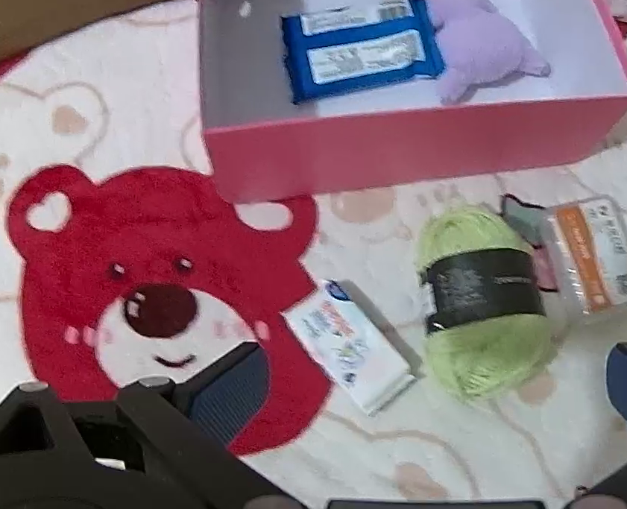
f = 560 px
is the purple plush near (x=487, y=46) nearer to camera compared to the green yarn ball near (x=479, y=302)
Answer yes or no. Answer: no
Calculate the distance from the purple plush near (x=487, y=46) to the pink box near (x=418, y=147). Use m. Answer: Roughly 0.127 meters.
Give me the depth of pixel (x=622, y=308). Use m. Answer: 0.344 meters or so.
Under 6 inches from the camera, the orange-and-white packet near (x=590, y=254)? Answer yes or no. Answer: no
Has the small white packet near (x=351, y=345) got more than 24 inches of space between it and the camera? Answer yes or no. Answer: no
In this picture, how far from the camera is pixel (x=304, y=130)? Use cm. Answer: I'd say 30.3 centimeters.
